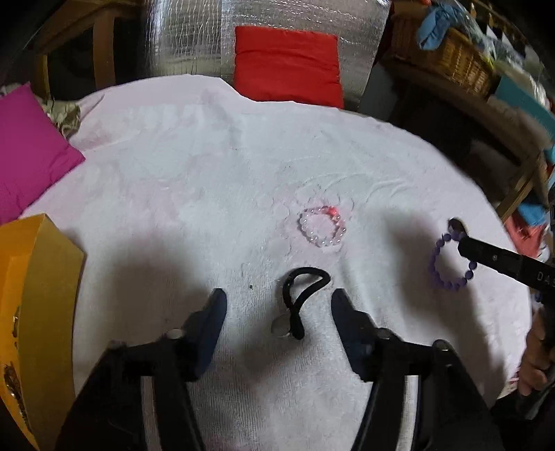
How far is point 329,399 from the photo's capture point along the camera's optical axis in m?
0.112

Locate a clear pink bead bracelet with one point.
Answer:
(323, 226)

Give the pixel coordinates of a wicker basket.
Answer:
(458, 59)

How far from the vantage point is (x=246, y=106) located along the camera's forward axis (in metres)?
0.408

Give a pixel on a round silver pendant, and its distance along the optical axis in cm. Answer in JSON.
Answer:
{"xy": [282, 328], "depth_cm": 14.4}

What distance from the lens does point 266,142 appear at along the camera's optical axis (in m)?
0.299

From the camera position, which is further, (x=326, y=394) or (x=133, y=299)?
(x=133, y=299)

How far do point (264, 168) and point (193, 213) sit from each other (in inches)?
4.19

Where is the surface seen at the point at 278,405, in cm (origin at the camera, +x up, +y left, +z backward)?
(-10.9, -0.1, -10.8)

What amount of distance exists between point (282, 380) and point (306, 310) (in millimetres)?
56

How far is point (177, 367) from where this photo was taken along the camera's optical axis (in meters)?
0.058

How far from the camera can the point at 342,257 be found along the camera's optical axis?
0.606 ft

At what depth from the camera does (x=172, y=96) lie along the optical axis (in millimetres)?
357

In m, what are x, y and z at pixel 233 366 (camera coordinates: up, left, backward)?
(-0.085, 0.029, -0.122)

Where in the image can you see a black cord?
(305, 288)

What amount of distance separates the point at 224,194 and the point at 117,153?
0.245 m

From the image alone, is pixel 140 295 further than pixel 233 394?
Yes

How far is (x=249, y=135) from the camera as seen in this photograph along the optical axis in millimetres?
312

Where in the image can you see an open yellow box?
[38,295]

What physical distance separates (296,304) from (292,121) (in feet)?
1.178

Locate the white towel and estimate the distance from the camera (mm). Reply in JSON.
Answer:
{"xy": [208, 173], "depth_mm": 237}

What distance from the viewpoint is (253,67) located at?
54.2 centimetres

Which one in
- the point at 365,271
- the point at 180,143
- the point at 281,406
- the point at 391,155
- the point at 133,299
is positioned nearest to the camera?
the point at 281,406
